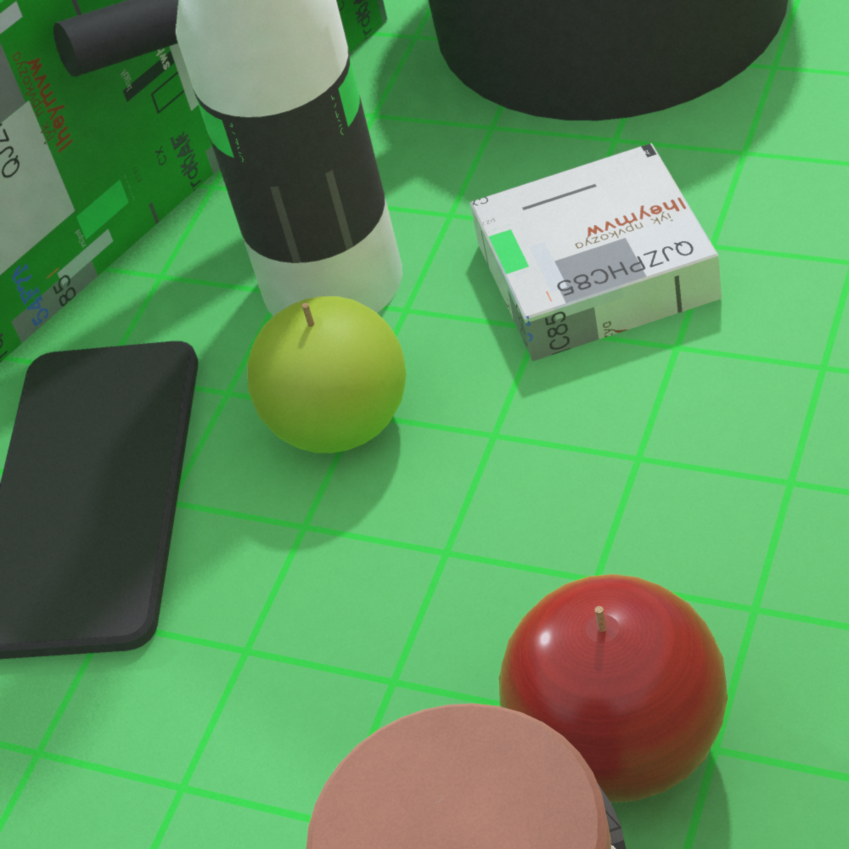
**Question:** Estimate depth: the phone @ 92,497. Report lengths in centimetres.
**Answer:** 72.5 centimeters.

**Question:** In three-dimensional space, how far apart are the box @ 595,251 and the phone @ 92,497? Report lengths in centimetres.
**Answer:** 21.8 centimeters.

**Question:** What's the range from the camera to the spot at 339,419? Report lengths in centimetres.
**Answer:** 69.6 centimeters.

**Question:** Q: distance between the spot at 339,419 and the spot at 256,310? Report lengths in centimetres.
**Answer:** 11.1 centimeters.

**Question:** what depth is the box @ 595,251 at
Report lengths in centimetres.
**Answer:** 74.2 centimeters.

